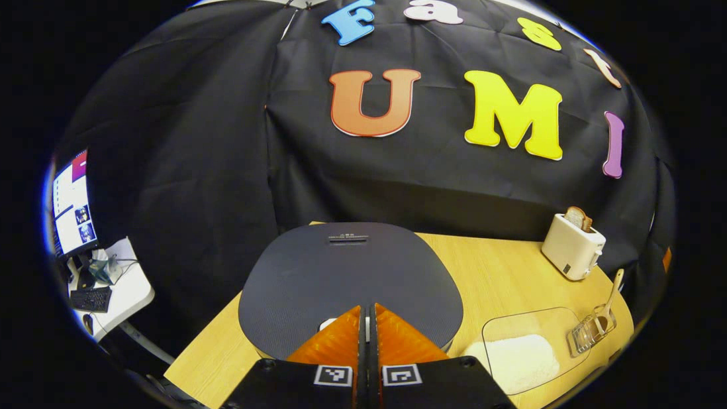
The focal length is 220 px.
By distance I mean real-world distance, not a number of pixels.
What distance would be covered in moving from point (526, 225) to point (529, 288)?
295 mm

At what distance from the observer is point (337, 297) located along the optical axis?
0.518ft

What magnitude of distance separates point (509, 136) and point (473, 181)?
204mm

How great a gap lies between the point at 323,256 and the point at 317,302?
0.063m

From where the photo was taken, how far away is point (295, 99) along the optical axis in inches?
27.52

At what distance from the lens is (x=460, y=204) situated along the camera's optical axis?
0.610m

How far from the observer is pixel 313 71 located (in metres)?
0.663

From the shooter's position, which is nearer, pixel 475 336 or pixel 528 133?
pixel 475 336

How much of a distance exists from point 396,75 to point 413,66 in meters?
0.072

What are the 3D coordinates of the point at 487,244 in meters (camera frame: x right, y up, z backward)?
(0.400, -0.142, -0.579)

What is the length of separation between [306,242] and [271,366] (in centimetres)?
17.6

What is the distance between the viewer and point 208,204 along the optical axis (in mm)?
633

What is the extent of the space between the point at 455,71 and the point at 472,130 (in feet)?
0.773

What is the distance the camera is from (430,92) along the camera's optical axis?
1.800 ft

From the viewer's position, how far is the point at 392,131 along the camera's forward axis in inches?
24.69

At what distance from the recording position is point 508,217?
1.854ft

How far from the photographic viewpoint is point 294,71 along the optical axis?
0.667 meters

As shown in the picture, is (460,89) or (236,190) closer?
(460,89)

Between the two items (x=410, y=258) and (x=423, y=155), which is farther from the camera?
(x=423, y=155)

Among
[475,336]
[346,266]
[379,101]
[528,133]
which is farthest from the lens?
[379,101]

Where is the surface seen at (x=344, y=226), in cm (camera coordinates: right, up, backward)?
(-2.4, -3.1, -26.2)

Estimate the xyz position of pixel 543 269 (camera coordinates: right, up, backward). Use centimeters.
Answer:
(51.6, -19.8, -40.3)

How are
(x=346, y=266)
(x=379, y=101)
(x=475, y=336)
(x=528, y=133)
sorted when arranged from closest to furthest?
(x=346, y=266) → (x=475, y=336) → (x=528, y=133) → (x=379, y=101)
